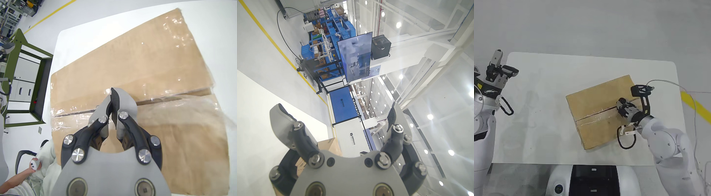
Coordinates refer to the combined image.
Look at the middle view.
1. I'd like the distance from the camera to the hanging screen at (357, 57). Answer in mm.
About 2346 mm
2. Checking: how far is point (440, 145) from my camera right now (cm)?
About 431.3 cm
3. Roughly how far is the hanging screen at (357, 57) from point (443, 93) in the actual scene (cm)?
About 467.5 cm
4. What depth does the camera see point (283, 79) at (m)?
About 1.461 m
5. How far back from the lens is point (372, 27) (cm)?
About 485.9 cm
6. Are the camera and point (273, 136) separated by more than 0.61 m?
No
